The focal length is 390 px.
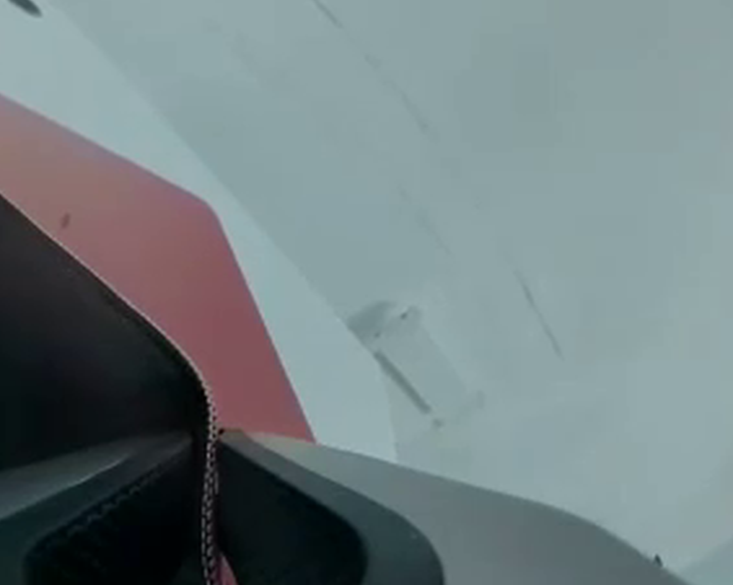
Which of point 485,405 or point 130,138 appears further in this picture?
point 485,405

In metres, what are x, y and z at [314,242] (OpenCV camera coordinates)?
(-0.098, -0.098, 0.765)

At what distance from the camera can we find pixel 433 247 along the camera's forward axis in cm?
81.5

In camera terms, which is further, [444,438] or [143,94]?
[444,438]

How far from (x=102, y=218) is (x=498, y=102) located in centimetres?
70.4

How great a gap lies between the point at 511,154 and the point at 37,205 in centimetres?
77.8

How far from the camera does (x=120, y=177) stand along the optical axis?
290 millimetres

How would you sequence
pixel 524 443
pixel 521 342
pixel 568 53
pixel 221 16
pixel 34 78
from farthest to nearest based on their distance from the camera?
pixel 524 443 → pixel 521 342 → pixel 568 53 → pixel 221 16 → pixel 34 78

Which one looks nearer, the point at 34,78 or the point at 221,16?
the point at 34,78

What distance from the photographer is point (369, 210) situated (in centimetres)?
75.5

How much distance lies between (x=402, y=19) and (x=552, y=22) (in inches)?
11.48

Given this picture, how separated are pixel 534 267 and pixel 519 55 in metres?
0.431

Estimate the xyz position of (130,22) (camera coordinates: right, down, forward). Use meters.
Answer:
(-0.381, -0.478, 0.493)

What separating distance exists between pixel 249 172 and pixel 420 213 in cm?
33.8

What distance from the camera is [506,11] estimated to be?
619 millimetres

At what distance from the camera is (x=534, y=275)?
893 millimetres

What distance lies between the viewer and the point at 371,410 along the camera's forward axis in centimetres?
55.5

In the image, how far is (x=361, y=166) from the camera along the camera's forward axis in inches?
27.98

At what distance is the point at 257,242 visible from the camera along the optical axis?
0.523 m

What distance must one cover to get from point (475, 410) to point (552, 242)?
18.20 inches

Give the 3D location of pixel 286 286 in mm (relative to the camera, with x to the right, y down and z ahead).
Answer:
(-106, -8, 525)

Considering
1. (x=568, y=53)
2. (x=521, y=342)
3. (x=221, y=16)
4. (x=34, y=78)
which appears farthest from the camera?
(x=521, y=342)

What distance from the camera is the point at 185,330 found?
267mm
